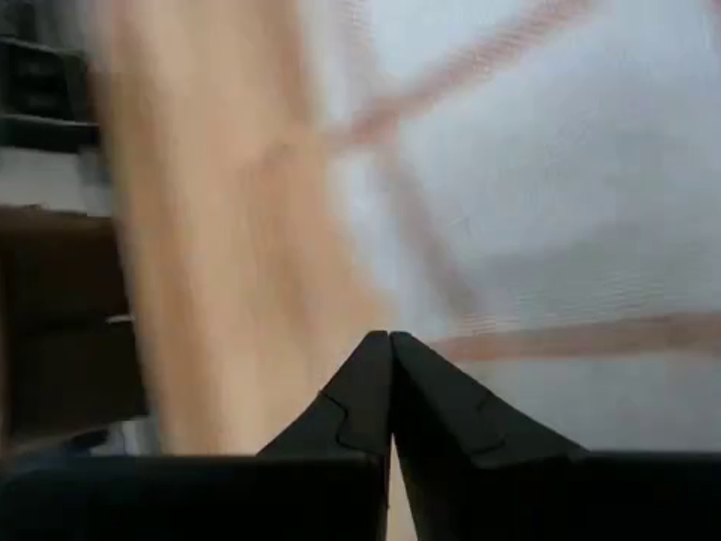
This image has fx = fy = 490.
Let me know whether point x=705, y=134 is farther from the camera than 4 cm. (yes/no)
=> yes
From point x=549, y=400, how far is point x=193, y=155?
=> 17.9 cm
What is the depth value of point x=549, y=400?
=> 11.9 cm
which one is more distant point x=494, y=302 or point x=193, y=155
=> point x=193, y=155
i need the depth for point x=568, y=38
=> 11.4 cm
Could you estimate how far point x=535, y=397 is from the camera?
=> 12.1 cm
How far back from the lens is point x=223, y=187?
=> 20.5 cm
Length of the straight line joining point x=705, y=134 and point x=494, y=302?
=> 5.7 cm
